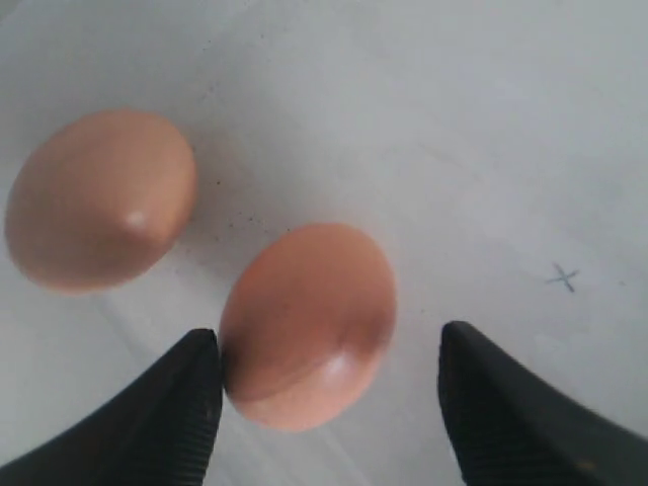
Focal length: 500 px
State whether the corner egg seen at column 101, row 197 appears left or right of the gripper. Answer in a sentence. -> With respect to the fingers, the corner egg seen at column 101, row 197 is located on the left.
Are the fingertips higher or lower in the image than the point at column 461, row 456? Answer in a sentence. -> The fingertips are higher in the image.
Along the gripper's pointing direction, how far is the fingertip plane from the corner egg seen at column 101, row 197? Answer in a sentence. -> The fingertips would draw level with the corner egg seen at column 101, row 197 after a forward move of 2.2 cm.
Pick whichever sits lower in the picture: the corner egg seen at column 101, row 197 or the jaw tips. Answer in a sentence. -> In the picture, the jaw tips appear lower than the corner egg seen at column 101, row 197.
